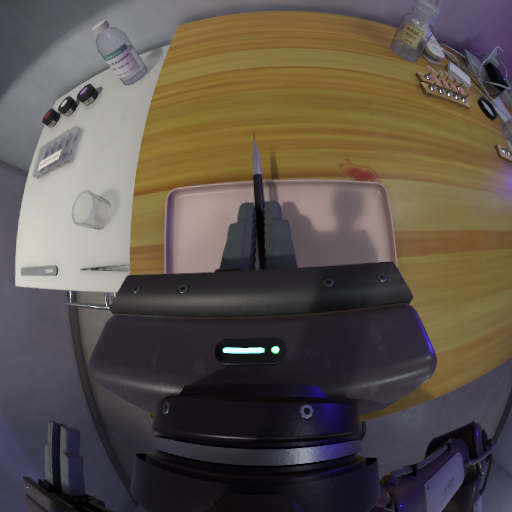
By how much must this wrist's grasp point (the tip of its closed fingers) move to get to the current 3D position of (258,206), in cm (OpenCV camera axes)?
(-0.1, -0.5, 0.0)

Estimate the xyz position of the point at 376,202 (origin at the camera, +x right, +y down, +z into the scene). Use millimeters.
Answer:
(124, -55, 200)

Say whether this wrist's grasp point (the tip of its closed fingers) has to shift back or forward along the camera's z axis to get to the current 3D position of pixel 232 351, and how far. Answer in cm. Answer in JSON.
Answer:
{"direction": "back", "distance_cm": 10.7}

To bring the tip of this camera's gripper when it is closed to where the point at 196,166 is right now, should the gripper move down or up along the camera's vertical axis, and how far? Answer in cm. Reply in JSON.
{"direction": "up", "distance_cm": 6.7}

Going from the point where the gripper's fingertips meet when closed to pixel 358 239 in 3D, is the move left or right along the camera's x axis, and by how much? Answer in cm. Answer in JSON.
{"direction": "right", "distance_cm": 9.5}

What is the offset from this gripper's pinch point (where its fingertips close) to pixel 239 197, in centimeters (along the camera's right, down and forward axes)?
(-1.9, -2.4, 4.2)

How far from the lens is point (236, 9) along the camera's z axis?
0.25 metres

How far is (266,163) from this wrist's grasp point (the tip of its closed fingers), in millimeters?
86

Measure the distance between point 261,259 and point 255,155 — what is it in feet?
0.27

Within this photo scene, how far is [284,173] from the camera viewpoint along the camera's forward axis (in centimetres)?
21.4

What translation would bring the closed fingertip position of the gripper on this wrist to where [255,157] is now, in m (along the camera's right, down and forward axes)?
(-0.004, -0.047, 0.004)

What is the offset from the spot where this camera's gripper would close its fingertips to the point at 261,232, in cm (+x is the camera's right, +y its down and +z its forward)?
(0.1, 1.5, -0.2)

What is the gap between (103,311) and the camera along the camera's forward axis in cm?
100.8

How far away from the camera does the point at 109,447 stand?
90.2 centimetres

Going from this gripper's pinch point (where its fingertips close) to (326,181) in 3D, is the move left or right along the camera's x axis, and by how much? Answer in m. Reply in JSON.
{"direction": "right", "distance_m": 0.063}

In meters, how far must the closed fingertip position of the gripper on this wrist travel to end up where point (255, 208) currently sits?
0.006

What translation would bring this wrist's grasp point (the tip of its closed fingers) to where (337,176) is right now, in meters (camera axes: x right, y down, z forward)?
(0.082, -0.051, 0.049)

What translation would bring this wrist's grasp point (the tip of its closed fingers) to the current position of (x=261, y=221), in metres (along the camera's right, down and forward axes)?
(0.001, 0.006, -0.001)
